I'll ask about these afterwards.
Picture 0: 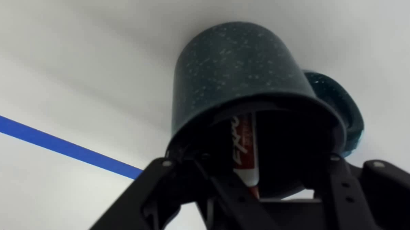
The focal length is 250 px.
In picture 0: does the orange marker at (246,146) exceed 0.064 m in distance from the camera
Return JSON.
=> {"answer": true}
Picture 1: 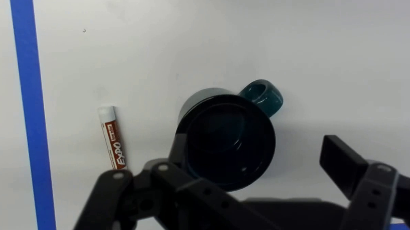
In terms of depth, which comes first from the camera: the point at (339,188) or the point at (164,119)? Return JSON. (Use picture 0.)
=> {"answer": "point at (339,188)"}
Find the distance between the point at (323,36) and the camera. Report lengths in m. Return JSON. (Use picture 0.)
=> {"answer_m": 0.188}
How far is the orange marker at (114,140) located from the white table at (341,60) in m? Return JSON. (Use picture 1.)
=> {"answer_m": 0.313}
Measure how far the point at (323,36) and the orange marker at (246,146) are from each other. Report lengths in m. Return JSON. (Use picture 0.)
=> {"answer_m": 0.112}
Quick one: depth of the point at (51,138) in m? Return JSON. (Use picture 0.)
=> {"answer_m": 0.246}
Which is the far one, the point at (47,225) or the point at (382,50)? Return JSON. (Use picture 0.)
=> {"answer": "point at (47,225)"}
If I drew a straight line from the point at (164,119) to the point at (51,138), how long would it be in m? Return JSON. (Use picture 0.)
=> {"answer_m": 0.113}
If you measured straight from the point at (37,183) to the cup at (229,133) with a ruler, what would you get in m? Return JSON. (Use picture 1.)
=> {"answer_m": 0.259}
